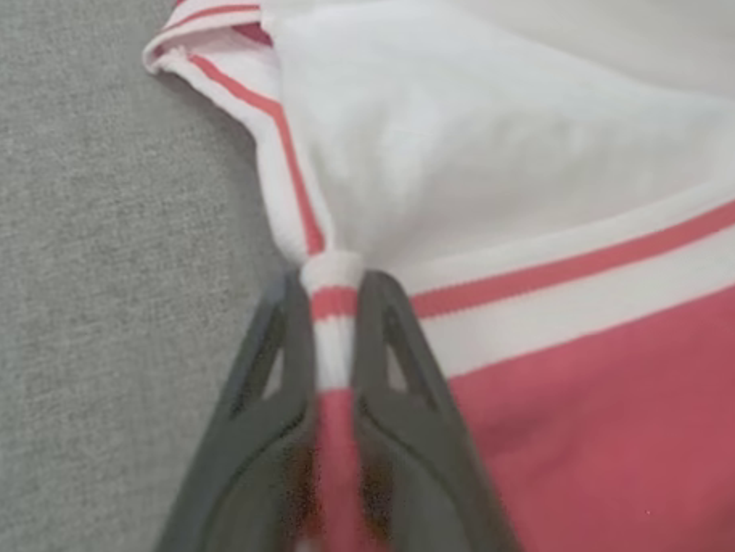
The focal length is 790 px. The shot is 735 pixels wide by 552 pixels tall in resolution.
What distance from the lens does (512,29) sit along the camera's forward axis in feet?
0.570

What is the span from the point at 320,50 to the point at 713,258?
8.6cm

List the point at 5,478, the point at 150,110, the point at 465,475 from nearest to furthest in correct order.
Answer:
the point at 465,475 → the point at 5,478 → the point at 150,110

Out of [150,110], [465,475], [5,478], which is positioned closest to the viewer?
[465,475]

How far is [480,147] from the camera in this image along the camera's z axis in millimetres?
145

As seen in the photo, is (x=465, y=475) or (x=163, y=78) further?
(x=163, y=78)

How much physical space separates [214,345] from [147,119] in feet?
0.211

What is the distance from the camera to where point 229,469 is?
0.245 ft

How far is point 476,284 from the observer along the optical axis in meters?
0.140

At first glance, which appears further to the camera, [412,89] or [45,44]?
[45,44]

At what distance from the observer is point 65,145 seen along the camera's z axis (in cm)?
17.9

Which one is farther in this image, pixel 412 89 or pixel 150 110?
pixel 150 110

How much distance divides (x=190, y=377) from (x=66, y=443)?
0.025 metres

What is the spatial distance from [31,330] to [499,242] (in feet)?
0.301

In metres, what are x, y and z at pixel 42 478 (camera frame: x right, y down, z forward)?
(-0.057, 0.035, 0.136)

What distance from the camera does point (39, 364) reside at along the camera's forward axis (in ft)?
0.485

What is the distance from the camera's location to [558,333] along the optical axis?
5.39 inches

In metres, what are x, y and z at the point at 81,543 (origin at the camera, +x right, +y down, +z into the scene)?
(-0.048, 0.045, 0.132)

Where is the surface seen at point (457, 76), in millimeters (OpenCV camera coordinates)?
(18, -40, 156)

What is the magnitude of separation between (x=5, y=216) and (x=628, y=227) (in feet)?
0.422

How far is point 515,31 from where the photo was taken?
0.571 feet

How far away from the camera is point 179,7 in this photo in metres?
0.199

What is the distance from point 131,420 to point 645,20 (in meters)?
0.140
